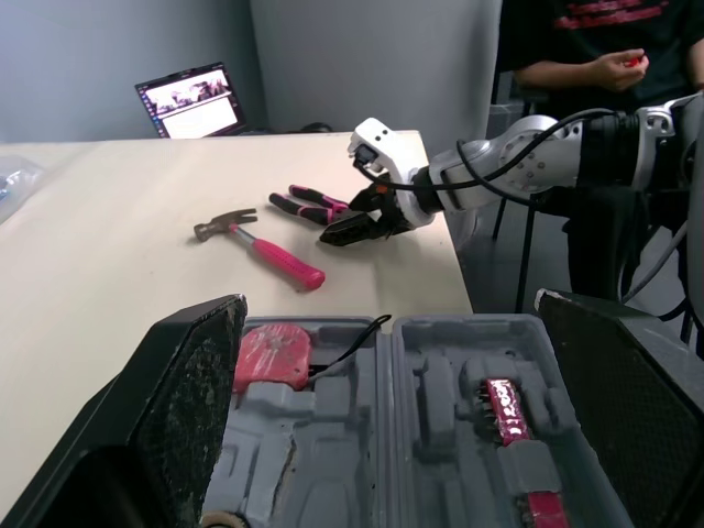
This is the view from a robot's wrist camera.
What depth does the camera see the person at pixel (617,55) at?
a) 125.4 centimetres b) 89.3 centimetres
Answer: b
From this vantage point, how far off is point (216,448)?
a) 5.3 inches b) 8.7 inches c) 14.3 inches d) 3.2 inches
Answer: d
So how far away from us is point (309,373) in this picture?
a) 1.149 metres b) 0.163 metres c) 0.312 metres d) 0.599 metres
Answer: c
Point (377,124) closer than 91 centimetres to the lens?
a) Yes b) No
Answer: a
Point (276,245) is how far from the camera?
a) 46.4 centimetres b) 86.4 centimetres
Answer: a
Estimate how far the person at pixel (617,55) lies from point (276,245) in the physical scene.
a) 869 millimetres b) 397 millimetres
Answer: a
